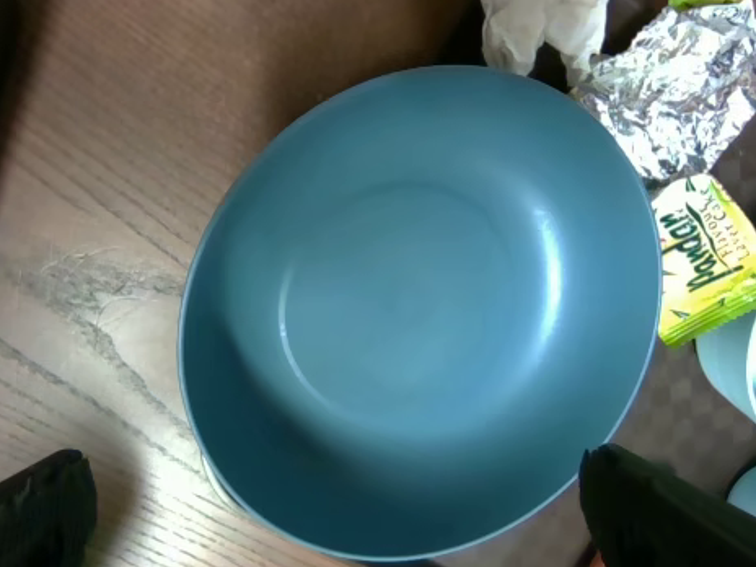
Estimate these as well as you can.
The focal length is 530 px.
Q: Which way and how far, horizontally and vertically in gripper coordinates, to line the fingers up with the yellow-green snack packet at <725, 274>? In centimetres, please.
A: Right: 17.4 centimeters; down: 2.3 centimeters
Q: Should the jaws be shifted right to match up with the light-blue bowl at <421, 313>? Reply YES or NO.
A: YES
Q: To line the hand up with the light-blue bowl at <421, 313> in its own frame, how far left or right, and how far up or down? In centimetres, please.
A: Right: 4.3 centimeters; down: 5.1 centimeters
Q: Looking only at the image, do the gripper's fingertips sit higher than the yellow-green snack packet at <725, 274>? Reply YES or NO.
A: NO
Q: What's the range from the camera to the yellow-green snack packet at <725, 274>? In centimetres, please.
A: 23.1 centimeters
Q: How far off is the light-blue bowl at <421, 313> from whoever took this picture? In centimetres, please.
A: 25.7 centimeters
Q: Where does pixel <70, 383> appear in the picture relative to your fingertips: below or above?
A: Above
